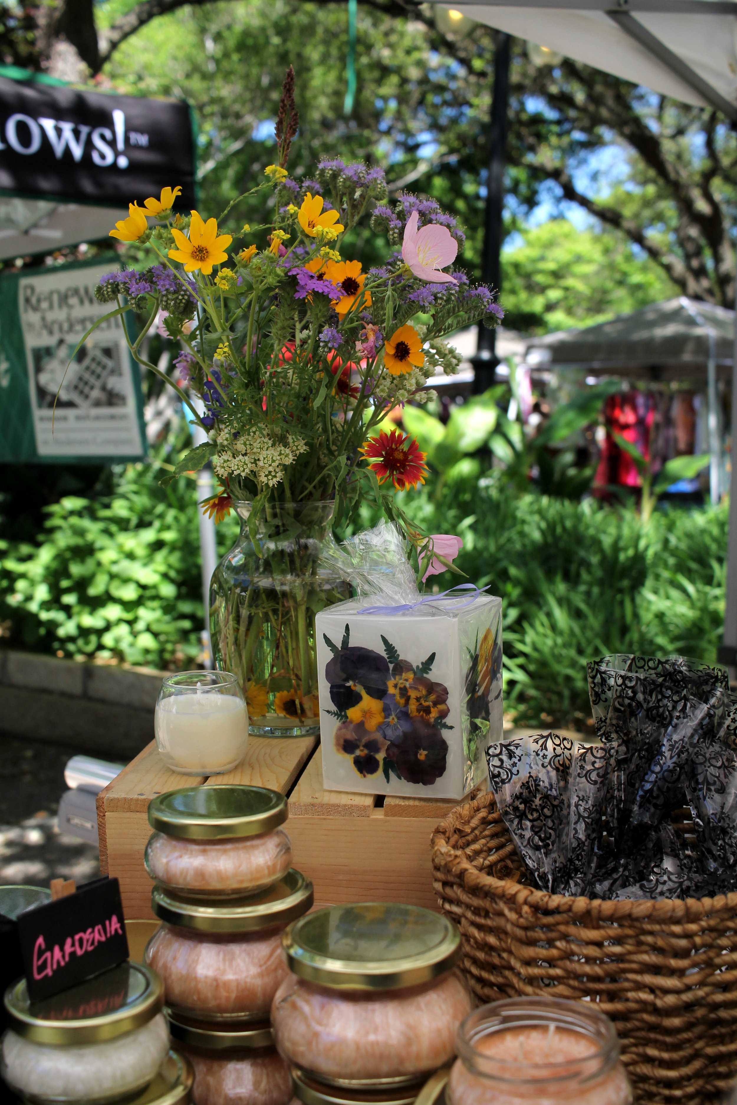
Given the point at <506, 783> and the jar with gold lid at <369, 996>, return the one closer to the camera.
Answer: jar with gold lid at <369, 996>
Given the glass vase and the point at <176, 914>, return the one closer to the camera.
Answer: point at <176, 914>
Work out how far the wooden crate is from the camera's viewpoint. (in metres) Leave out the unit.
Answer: 0.989
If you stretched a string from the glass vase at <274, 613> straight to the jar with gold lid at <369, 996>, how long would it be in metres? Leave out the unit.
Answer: 0.418
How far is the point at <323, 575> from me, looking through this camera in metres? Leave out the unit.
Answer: 1.114
